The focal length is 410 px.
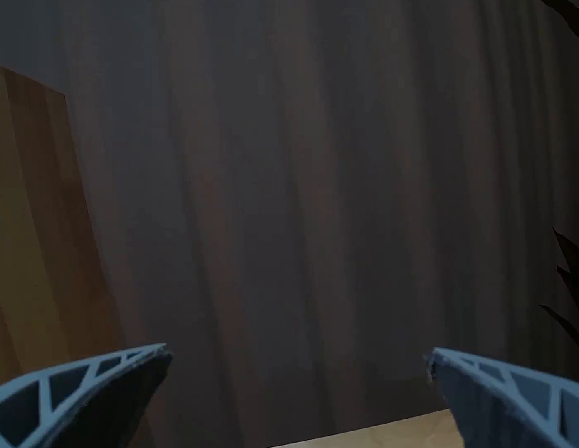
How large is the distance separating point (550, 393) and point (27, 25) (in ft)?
3.736

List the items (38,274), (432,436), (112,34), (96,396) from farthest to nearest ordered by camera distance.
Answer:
(112,34) → (432,436) → (38,274) → (96,396)

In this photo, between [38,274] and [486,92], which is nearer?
[38,274]

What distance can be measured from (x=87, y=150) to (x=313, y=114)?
0.519m

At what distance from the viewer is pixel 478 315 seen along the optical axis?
3.296 feet

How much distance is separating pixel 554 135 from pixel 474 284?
42.7 centimetres

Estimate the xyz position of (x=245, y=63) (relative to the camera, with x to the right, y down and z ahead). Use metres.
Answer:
(-0.098, -0.358, 0.892)

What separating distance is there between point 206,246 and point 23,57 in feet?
2.004

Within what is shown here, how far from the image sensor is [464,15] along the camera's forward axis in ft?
2.954

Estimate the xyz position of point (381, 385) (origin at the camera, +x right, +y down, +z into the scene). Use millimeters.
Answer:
(236, 415, 1007)

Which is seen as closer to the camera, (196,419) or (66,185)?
(66,185)

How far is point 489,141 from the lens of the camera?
37.20 inches

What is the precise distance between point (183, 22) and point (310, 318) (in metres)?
0.739

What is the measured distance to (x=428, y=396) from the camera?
40.26 inches

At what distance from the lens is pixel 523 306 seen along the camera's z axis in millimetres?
1023

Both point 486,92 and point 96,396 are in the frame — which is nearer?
point 96,396

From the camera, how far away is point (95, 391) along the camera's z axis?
3.04 inches

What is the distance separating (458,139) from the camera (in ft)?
3.098

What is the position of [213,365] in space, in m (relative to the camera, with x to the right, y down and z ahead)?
(-0.189, 0.347, 0.974)

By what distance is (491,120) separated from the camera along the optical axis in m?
0.938

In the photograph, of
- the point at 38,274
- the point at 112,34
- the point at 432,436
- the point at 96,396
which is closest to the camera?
the point at 96,396

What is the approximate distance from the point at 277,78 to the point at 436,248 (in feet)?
1.814

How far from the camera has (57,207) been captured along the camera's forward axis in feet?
1.174
